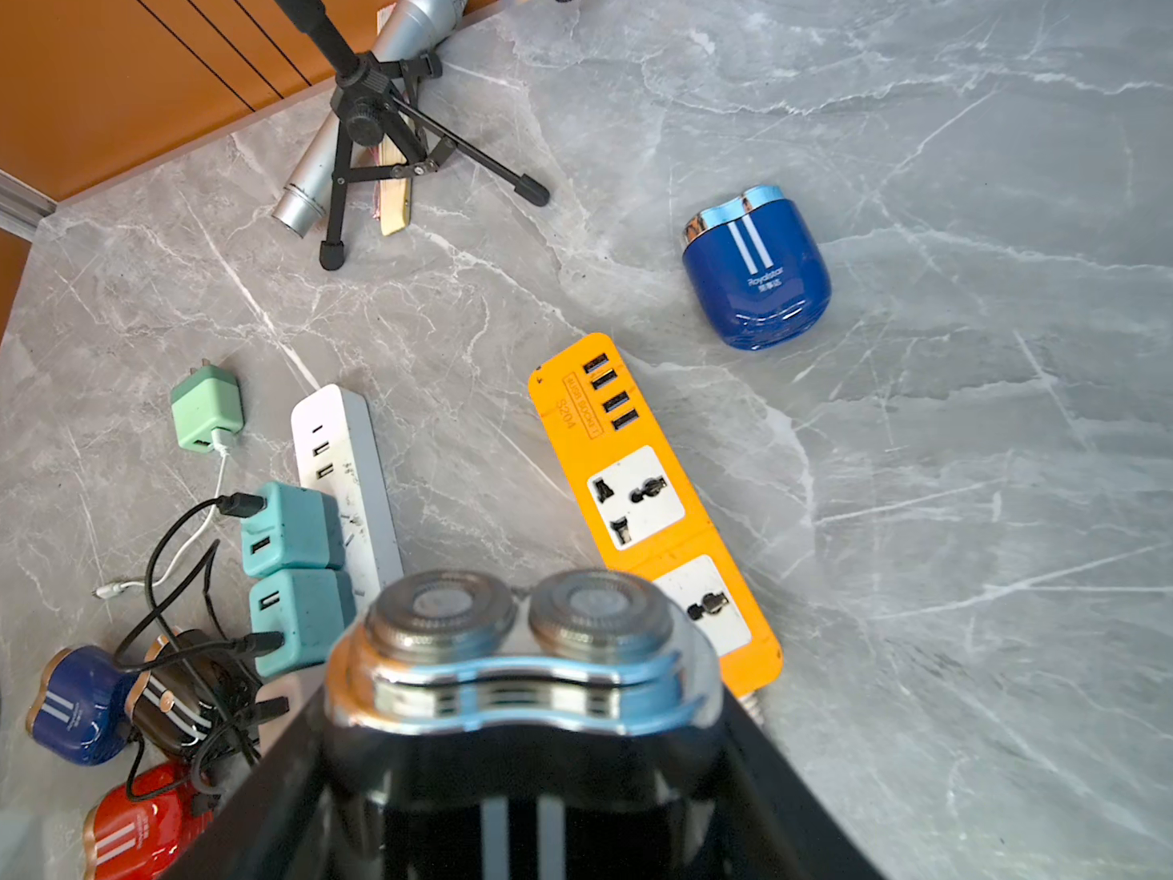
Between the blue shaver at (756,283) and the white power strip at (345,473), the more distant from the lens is the white power strip.
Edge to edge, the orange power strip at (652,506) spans 5 centimeters.
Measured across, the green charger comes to 5 centimeters.
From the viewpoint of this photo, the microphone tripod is 31 centimeters away.
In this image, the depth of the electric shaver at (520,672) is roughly 6 centimeters.
